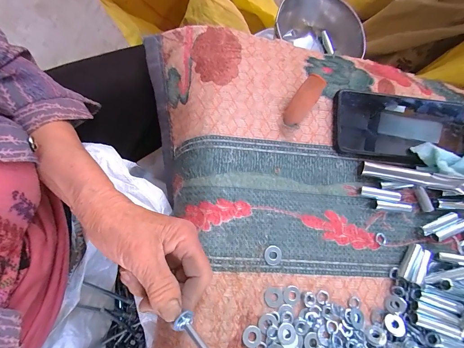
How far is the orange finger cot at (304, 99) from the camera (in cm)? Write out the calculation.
Edge pixels: (320, 76), (286, 125)
Physical size: about 6.8 cm
Size in pixels = sqrt((320 - 286)^2 + (125 - 76)^2) = 60 px
Focal length: about 260 px
Depth = focal length * physical size / size in pixels = 260 * 6.8 / 60 = 29.5 cm
